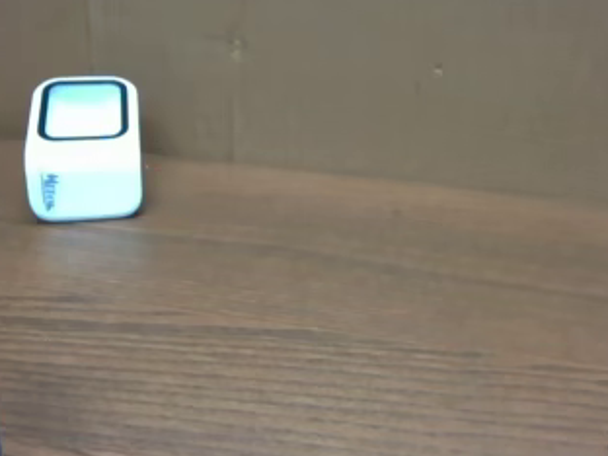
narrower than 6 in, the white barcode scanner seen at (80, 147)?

Yes.

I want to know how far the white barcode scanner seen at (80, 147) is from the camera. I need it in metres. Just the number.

0.508

